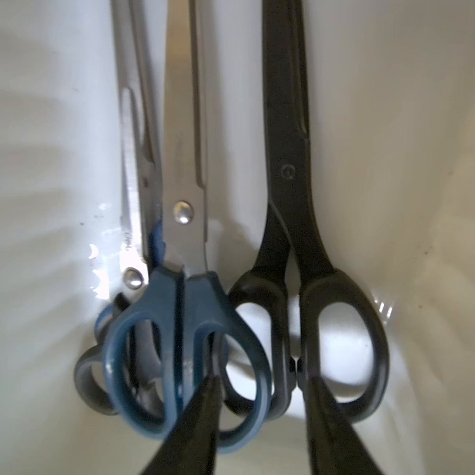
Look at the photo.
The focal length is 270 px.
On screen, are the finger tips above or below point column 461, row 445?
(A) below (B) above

(B) above

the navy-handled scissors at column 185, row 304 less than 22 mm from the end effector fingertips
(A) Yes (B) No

(B) No

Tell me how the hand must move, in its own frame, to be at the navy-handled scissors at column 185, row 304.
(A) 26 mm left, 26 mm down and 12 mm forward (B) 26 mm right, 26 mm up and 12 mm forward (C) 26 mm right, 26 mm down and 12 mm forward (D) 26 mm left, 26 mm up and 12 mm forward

(D) 26 mm left, 26 mm up and 12 mm forward

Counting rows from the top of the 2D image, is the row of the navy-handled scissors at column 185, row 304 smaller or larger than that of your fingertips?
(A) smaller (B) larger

(A) smaller

